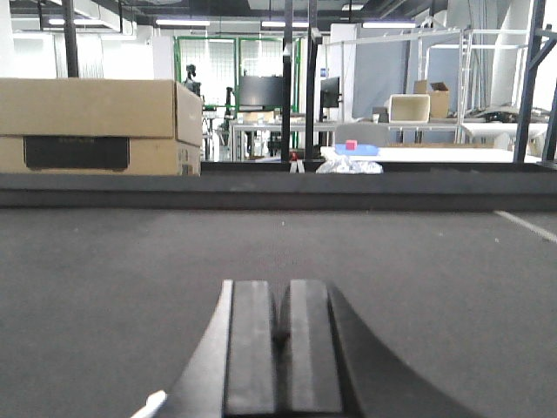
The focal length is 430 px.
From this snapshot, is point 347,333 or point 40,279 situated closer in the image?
point 347,333

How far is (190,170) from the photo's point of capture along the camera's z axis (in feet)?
3.56

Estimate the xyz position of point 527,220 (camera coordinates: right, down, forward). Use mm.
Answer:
(509, 53, 889)

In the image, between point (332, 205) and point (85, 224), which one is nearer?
point (85, 224)

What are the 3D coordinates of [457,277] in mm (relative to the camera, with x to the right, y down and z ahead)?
(253, 117, 614)

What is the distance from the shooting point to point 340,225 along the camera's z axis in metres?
0.86

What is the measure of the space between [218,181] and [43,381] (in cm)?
61.2

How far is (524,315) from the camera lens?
0.51 m

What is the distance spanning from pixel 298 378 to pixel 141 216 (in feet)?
2.92

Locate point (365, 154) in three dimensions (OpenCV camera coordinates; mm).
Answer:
(444, -206, 2193)

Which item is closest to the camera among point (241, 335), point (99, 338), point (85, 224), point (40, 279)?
point (241, 335)

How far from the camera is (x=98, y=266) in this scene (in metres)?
0.65

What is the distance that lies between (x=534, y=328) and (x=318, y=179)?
21.36 inches

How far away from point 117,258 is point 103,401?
0.35m

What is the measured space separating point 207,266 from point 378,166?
1.14 meters

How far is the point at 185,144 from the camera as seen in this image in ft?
3.44

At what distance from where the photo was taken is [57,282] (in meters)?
0.60

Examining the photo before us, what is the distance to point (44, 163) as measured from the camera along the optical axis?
0.99 m

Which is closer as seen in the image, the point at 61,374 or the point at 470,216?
the point at 61,374

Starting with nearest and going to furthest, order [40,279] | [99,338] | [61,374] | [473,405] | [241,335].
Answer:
1. [241,335]
2. [473,405]
3. [61,374]
4. [99,338]
5. [40,279]

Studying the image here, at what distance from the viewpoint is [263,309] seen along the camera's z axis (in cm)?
9.9

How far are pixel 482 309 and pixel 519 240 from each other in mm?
304

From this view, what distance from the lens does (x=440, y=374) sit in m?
0.40
